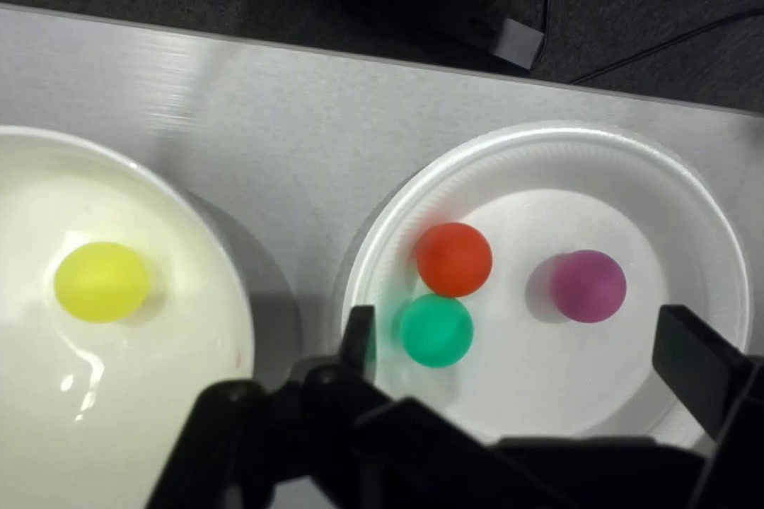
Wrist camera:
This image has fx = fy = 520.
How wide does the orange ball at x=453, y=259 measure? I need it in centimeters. 4.2 cm
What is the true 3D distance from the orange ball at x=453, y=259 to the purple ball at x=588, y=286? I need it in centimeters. 7.3 cm
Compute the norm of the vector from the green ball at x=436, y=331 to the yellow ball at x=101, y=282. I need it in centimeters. 16.8 cm
